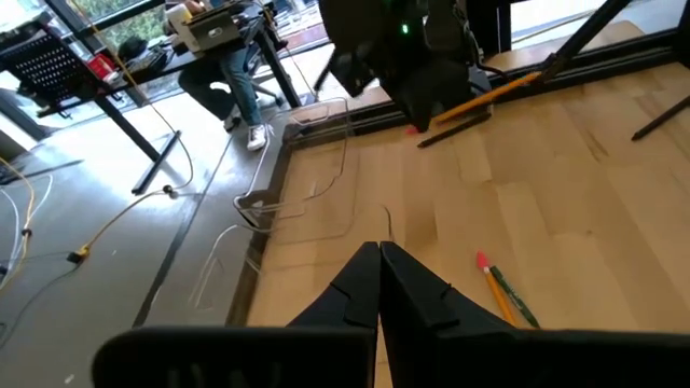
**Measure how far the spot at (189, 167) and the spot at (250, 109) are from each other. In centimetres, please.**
Approximately 68.9 centimetres.

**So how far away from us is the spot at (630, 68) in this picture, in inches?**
Approximately 23.1 inches.

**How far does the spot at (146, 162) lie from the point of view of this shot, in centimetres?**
It's about 313.1 centimetres away.

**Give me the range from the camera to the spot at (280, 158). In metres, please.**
0.741 metres, roughly.

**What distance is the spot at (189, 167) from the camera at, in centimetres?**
Looks like 283.3 centimetres.

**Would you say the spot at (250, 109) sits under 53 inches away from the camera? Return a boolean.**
False

